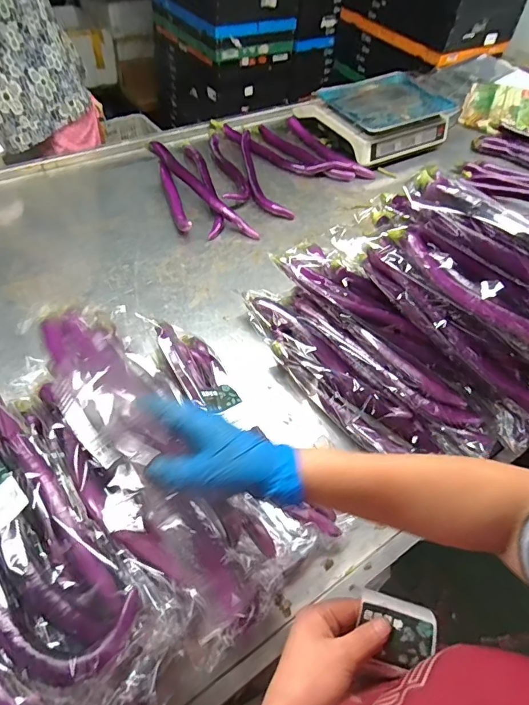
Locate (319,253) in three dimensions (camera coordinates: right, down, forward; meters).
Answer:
(0.094, -0.170, 0.745)

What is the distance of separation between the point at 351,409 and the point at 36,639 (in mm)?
450

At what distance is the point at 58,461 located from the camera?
49.9 centimetres

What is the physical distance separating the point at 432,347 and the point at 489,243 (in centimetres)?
16.1

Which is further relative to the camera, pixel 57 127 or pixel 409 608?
pixel 57 127

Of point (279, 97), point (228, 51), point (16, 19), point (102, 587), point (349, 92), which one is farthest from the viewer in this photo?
point (279, 97)

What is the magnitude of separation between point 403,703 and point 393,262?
1.577ft

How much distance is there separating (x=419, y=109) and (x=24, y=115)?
1019mm

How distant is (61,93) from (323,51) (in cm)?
156.4

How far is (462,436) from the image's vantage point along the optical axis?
0.604m

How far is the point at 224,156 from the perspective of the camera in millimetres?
1103

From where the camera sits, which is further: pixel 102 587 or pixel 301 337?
pixel 301 337

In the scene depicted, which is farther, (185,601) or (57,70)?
(57,70)

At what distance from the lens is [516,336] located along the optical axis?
1.739 ft

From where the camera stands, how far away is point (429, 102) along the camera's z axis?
121.2 cm

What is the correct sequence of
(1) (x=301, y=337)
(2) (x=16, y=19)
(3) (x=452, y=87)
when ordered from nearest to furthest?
(1) (x=301, y=337) < (2) (x=16, y=19) < (3) (x=452, y=87)

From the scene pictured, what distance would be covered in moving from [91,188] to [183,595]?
1153mm

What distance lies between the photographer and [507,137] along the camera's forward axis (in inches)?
49.44

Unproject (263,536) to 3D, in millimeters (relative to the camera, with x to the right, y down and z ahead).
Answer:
(-1, 182, 426)

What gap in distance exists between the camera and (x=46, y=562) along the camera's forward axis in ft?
1.313

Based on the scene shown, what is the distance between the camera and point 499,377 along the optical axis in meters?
0.574

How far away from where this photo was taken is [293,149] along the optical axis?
3.846 feet

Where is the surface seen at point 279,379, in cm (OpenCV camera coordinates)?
(2.5, 4.5, 71.9)
